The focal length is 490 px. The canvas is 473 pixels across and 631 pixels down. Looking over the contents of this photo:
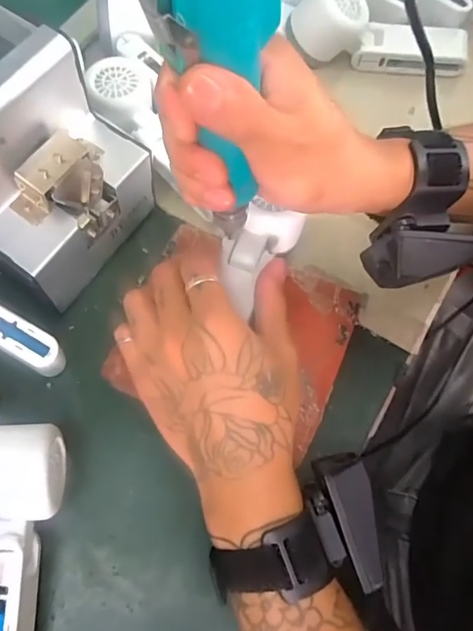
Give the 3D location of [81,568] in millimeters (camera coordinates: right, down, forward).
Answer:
(-103, 165, 317)

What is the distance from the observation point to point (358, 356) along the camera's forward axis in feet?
1.249

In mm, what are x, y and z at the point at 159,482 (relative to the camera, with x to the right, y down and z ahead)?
(-58, 119, 352)

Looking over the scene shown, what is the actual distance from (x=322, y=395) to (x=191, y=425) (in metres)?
0.097

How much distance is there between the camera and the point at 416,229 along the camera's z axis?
11.57 inches

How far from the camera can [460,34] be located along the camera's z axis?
0.459 m

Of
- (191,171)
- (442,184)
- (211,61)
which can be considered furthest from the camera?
(442,184)

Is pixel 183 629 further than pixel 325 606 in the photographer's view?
Yes

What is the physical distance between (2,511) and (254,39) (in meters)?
0.289

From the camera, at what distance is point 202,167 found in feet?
0.792

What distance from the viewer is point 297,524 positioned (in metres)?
0.265

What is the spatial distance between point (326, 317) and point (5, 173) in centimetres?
23.9

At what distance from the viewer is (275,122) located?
22.0 cm

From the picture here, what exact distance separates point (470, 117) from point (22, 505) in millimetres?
483

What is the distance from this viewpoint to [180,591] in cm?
32.0

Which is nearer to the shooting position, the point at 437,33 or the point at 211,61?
the point at 211,61

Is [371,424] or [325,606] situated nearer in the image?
[325,606]

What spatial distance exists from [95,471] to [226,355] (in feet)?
0.484

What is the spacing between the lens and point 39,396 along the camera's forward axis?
34.9cm

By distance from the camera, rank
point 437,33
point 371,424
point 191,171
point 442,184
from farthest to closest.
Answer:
point 437,33 → point 371,424 → point 442,184 → point 191,171

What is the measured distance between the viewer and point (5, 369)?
1.150ft

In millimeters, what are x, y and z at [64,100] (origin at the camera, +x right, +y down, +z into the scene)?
(-122, -152, 327)

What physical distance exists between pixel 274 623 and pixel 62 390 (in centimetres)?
20.5
